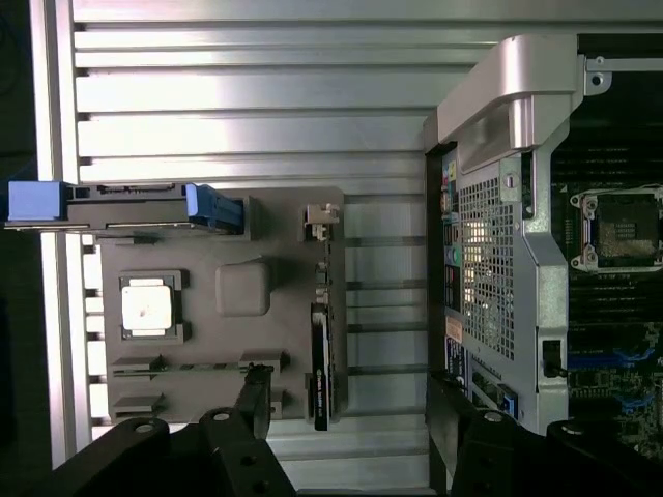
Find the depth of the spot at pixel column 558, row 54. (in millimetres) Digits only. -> 206
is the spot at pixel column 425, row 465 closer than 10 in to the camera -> No
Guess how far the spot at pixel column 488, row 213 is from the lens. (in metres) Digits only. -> 0.269
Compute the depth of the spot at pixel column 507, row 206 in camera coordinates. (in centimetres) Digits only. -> 24.2
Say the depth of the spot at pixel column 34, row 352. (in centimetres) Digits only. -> 129.4
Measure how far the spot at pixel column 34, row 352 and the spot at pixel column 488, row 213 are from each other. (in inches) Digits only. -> 59.5
